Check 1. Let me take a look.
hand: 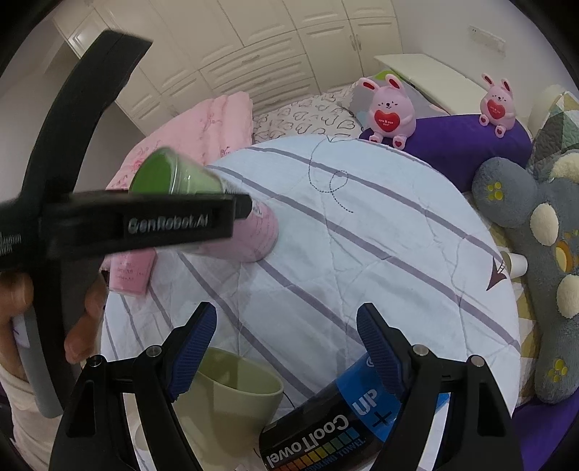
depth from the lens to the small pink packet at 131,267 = 23.4 cm
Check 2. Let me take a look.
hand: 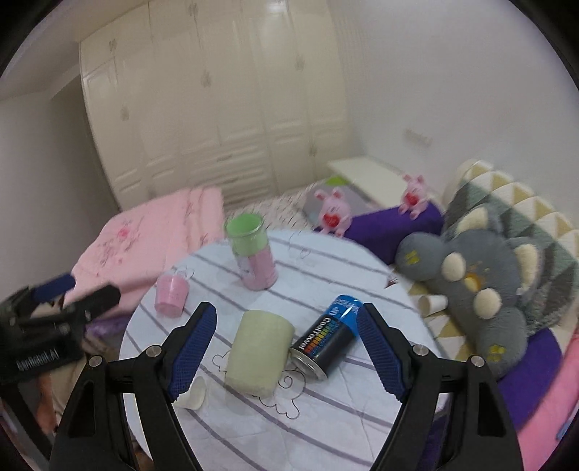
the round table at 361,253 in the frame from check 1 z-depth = 18.3 cm
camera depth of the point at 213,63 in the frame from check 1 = 117.8 cm
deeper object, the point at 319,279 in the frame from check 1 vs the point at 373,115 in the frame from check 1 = the point at 373,115 in the frame from check 1
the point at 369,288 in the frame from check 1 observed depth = 16.8 cm
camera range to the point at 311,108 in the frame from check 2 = 169.0 cm
